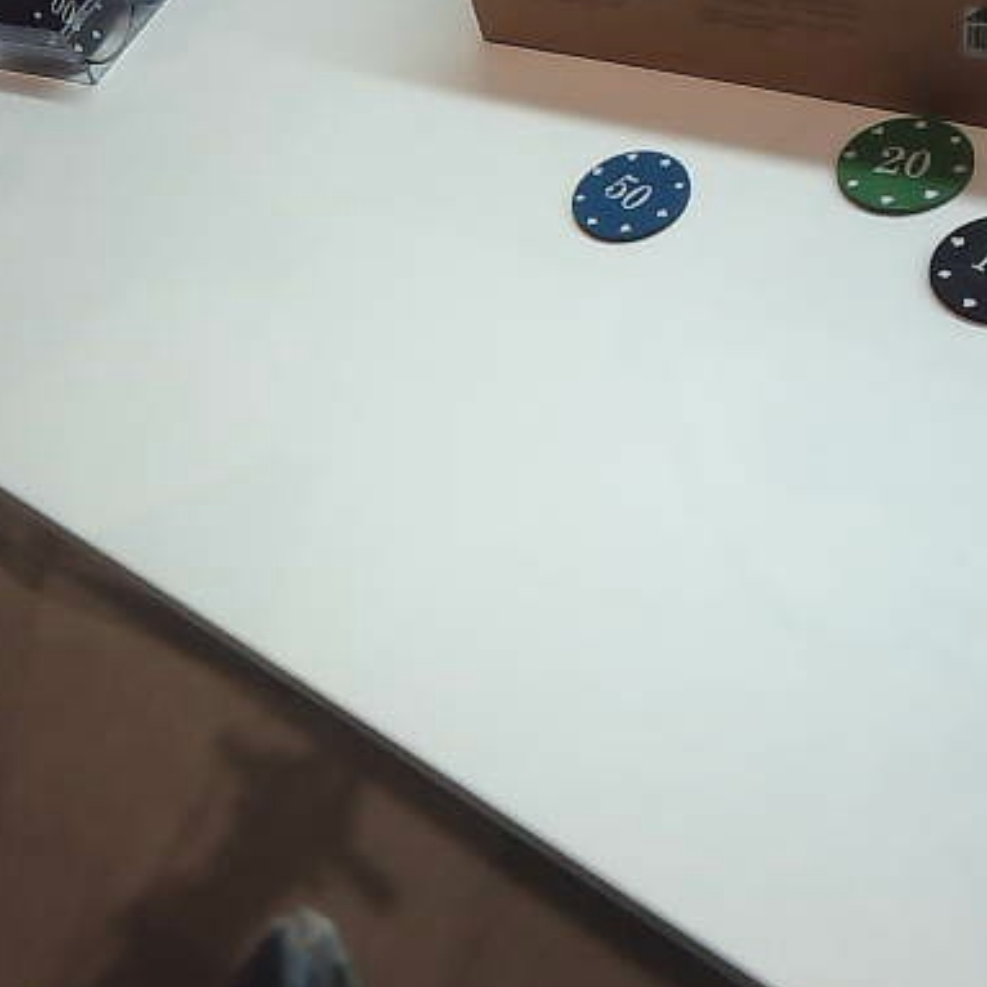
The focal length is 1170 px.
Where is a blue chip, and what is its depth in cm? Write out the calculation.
Location: (637, 189)
Edge pixels: (573, 195), (689, 195)
Apparent size = 689 - 573 = 116 px
True size ~ 3.8 cm
Depth = focal length * true size / apparent size = 1170 * 3.8 / 116 = 38.3 cm
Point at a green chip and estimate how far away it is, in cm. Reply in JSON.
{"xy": [905, 163], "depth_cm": 35.8}
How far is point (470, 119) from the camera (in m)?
0.433
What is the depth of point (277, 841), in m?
0.976
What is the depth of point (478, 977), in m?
0.867
